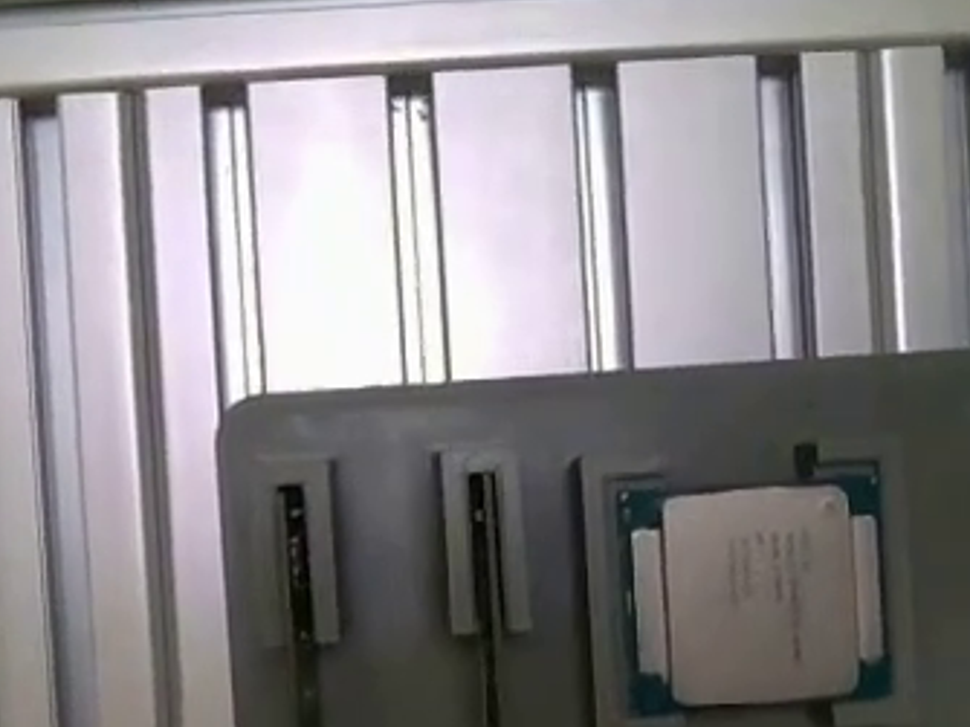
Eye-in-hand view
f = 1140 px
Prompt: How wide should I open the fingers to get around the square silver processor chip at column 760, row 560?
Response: 3.7 centimeters

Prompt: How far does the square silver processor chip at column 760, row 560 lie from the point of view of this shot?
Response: 22.4 centimeters

